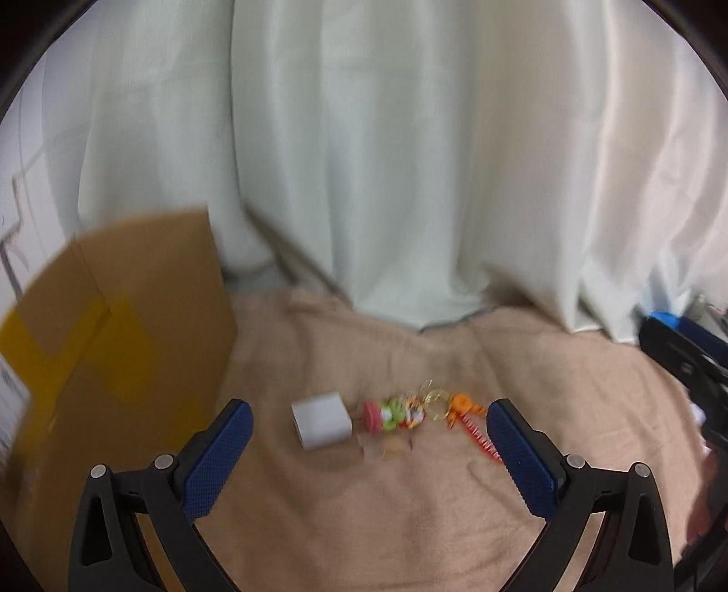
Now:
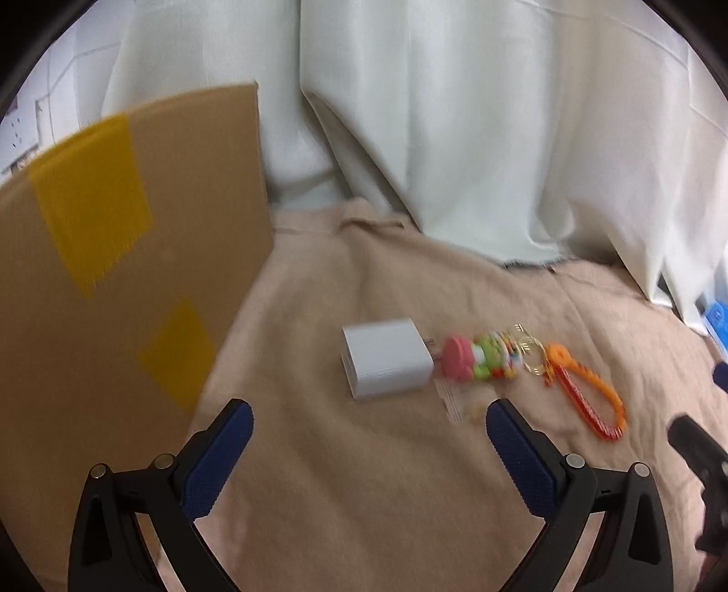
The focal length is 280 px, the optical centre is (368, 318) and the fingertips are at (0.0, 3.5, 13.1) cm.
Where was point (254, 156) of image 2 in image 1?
[212, 266]
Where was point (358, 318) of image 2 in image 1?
[304, 391]
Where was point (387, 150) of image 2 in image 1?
[316, 248]
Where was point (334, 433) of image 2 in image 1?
[293, 472]
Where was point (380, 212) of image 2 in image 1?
[317, 294]
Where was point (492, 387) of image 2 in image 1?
[400, 434]
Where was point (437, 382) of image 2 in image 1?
[358, 435]
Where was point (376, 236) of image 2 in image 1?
[314, 318]
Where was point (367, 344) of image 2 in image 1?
[308, 413]
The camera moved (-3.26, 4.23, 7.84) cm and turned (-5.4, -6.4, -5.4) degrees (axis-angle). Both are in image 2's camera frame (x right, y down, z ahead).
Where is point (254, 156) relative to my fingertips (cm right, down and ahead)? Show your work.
Match in image 1: (212, 266)
Lens distortion: too large to triangulate
Estimated depth ≈ 18.0 cm
Right of the camera ≈ -9.0 cm
Down from the camera ≈ -12.7 cm
Offset = (right, down, depth) - fingertips = (-9.0, -12.7, 18.0) - (0.0, 3.5, 13.1) = (-9.0, -16.2, 4.9) cm
Is that point where the fingertips would close? no
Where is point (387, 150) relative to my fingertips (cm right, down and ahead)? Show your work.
Match in image 1: (316, 248)
Lens distortion: too large to triangulate
Estimated depth ≈ 21.7 cm
Right of the camera ≈ 1.7 cm
Down from the camera ≈ -15.0 cm
Offset = (right, down, depth) - fingertips = (1.7, -15.0, 21.7) - (0.0, 3.5, 13.1) = (1.7, -18.5, 8.6) cm
Is that point where the fingertips would close? no
